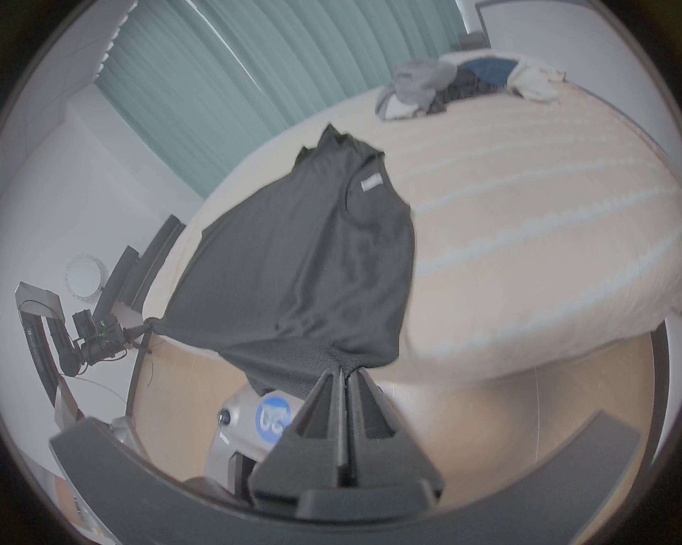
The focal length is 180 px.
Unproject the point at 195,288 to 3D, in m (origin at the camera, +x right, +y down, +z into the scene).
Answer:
(-0.320, 0.034, 0.341)

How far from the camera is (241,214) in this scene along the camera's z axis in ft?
1.410

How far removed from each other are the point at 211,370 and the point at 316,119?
4.901ft

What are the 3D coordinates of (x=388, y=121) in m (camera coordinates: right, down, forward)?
(0.121, -0.380, 0.375)

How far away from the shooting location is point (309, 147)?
0.504 m

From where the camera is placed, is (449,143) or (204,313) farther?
(204,313)

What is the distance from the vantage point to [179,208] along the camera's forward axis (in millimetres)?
1802

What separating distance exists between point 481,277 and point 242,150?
2277 mm

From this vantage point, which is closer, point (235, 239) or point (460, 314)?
point (460, 314)

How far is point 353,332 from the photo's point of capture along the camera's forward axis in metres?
0.152

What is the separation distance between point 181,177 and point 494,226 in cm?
299.6

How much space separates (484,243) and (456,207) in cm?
5.6

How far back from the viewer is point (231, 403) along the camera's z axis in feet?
1.134

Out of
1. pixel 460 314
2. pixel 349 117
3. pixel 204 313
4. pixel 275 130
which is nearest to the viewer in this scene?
pixel 460 314

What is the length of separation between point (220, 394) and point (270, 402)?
0.676 m

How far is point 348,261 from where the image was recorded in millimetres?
192

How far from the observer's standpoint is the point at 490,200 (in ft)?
0.499

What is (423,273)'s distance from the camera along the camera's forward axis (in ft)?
0.501

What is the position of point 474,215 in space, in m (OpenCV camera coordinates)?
(0.134, -0.057, 0.154)

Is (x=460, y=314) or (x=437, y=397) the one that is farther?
(x=437, y=397)

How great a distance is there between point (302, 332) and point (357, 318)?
5.7cm

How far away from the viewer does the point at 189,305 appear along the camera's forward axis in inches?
12.45

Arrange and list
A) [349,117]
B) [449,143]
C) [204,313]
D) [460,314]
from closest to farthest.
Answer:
1. [460,314]
2. [449,143]
3. [204,313]
4. [349,117]
